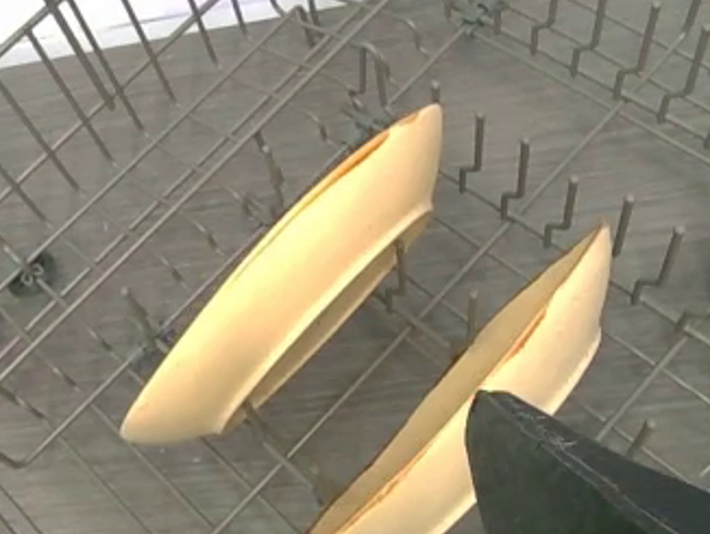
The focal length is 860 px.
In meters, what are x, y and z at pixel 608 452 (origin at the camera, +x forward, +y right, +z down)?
(0.115, 0.032, 0.024)

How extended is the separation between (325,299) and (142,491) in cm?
22.5

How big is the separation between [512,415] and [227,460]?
0.35 metres

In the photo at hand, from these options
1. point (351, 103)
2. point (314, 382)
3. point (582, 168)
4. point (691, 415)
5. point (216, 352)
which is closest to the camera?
point (216, 352)

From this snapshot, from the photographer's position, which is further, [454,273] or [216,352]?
[454,273]

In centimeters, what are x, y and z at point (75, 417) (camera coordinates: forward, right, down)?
(47.4, -16.2, 8.7)

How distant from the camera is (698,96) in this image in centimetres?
55.8

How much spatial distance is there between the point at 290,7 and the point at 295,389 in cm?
31.4

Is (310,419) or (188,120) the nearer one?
(310,419)

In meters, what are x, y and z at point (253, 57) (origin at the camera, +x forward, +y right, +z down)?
(0.620, -0.074, -0.151)

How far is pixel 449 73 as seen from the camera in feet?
1.93

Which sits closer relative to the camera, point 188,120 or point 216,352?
point 216,352

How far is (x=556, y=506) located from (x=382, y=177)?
0.694ft

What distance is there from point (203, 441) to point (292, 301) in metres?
0.19

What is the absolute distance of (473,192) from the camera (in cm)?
52.5

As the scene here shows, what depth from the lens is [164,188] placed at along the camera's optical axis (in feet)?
1.87

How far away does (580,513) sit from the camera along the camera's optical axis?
10.4cm

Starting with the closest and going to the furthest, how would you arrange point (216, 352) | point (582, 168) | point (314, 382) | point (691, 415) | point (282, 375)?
point (216, 352)
point (282, 375)
point (691, 415)
point (314, 382)
point (582, 168)

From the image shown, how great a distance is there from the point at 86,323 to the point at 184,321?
0.198 ft

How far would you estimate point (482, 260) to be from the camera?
0.51 metres

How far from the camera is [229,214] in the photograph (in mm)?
555

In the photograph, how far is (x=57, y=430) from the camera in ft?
1.54

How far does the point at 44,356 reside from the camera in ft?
1.71
